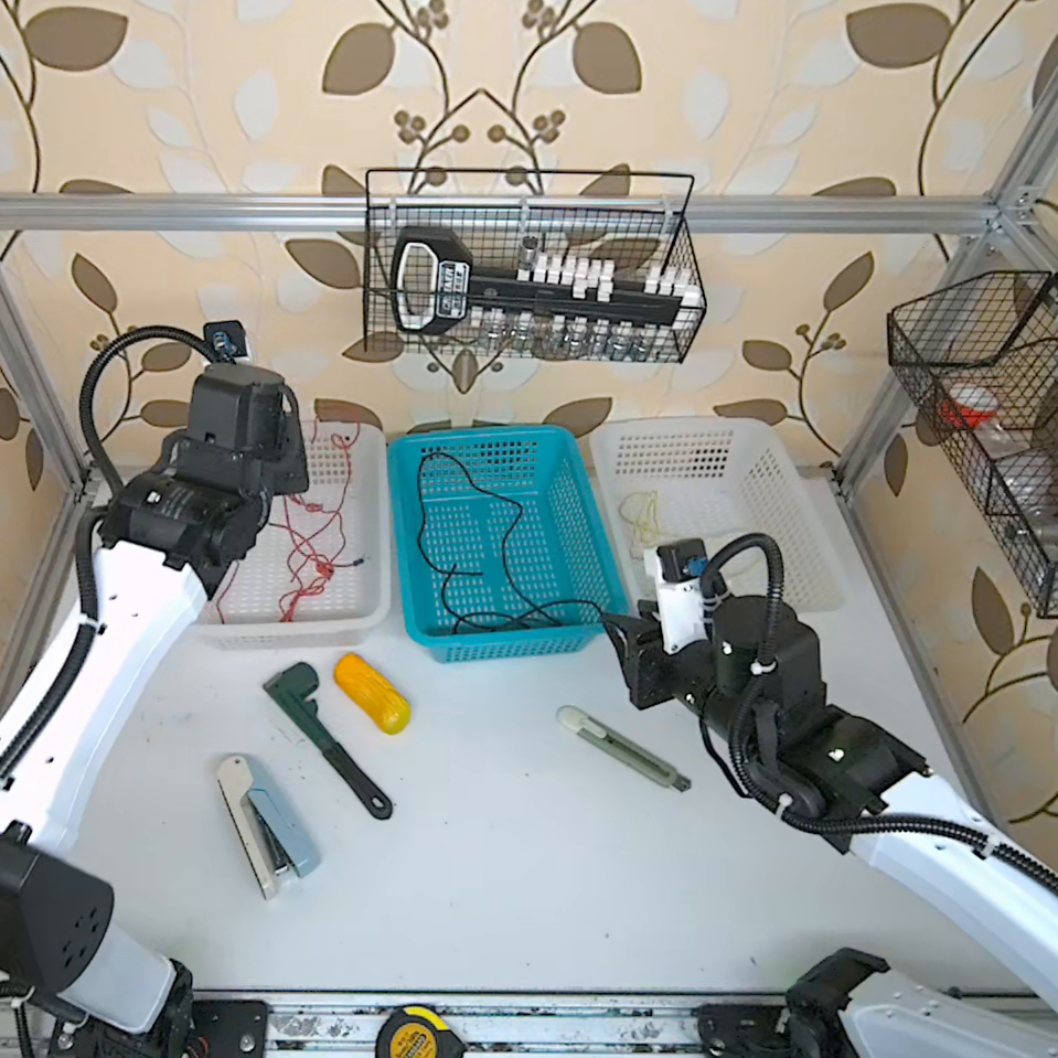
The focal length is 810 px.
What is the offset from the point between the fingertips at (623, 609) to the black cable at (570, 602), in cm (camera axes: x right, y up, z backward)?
0.5, -1.0, -28.4
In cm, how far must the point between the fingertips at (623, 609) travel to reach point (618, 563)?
22.5
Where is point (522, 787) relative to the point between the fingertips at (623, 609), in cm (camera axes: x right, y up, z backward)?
-7.9, -21.0, -13.7
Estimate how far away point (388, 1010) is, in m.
0.774
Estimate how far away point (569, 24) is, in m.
0.798
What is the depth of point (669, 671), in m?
0.674
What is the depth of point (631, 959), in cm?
81.1
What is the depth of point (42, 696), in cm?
44.5
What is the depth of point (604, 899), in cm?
84.3
